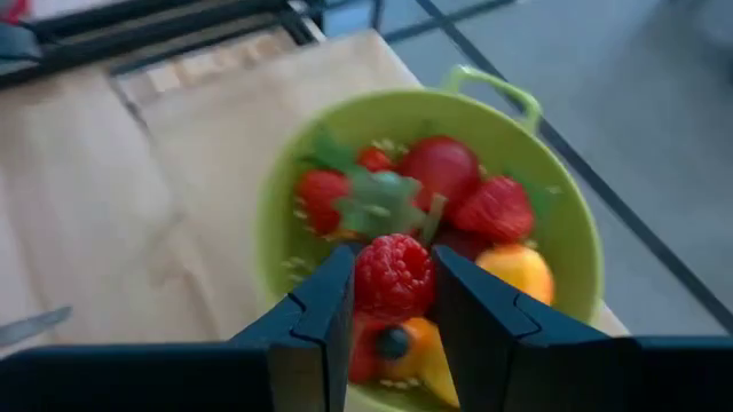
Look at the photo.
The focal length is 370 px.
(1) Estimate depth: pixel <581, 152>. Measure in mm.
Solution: Roughly 1591 millimeters from the viewpoint.
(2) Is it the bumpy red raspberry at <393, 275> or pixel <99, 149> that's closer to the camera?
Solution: It looks like the bumpy red raspberry at <393, 275> is nearer.
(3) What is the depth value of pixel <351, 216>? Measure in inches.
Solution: It's about 6.5 inches away.
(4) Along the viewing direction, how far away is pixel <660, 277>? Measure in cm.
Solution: 136.5 centimeters.
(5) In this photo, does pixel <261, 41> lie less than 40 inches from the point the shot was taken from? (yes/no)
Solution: Yes
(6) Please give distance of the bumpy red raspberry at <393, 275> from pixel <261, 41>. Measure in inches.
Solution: About 19.0 inches, straight-line.
